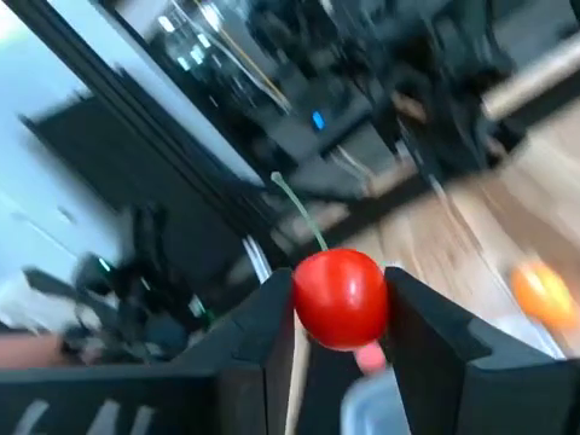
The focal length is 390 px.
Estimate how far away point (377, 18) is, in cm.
46.6
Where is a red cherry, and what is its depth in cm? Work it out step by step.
Position in the image: (340, 288)
Edges: (340, 249), (340, 349)
Span in pixels = 349 - 249 = 100 px
Physical span: about 2.5 cm
Depth = focal length * physical span / span in pixels = 390 * 2.5 / 100 = 9.8 cm
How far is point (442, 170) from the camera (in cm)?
63.7
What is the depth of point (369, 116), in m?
1.064
